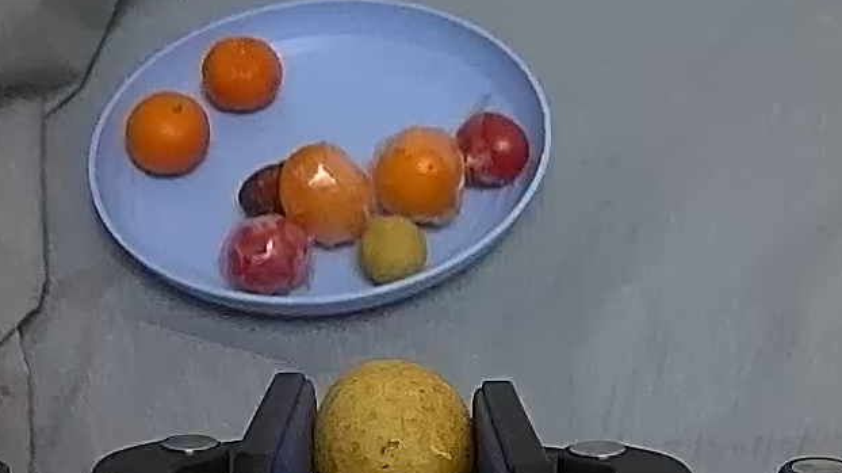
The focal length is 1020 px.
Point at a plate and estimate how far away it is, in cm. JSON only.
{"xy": [371, 68], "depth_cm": 48.1}
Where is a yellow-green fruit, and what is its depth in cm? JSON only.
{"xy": [393, 428], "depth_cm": 12.4}
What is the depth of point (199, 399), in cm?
35.4
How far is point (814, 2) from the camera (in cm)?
51.4
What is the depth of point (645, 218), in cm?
40.7
